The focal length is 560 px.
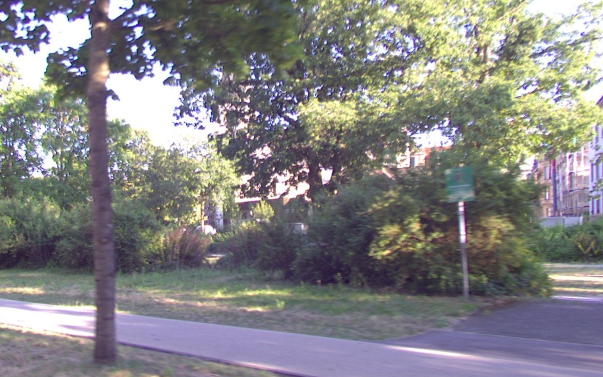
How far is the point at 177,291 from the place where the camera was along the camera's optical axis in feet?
37.9

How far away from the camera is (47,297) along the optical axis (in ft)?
38.6

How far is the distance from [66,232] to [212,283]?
5.01 metres

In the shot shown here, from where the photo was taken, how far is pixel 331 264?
11144 millimetres

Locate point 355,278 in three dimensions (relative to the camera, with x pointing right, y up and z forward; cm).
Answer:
(99, -168, 1086)

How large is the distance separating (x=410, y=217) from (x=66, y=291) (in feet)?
26.9

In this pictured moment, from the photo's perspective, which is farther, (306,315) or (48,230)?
(48,230)

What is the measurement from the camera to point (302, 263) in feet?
36.2

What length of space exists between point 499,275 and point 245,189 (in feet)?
123

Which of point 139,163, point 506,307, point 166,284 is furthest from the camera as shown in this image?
point 139,163

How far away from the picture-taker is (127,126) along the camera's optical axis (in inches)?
2647

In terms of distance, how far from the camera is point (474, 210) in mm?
9366

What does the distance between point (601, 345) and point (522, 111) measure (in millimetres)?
27208

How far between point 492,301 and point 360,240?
2.28 meters

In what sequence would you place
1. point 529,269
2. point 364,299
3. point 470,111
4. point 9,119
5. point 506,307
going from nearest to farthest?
point 506,307 → point 364,299 → point 529,269 → point 470,111 → point 9,119

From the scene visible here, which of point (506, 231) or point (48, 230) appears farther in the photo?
point (48, 230)

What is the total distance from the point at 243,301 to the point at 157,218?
19.2ft

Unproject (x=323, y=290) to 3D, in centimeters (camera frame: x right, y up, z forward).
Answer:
(42, -192, 1095)

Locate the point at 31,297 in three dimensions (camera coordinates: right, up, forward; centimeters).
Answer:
(-623, -245, 1201)

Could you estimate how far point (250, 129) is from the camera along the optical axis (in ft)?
148

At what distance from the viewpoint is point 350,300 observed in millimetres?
9299

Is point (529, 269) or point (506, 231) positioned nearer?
point (506, 231)

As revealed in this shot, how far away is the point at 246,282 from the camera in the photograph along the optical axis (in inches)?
479
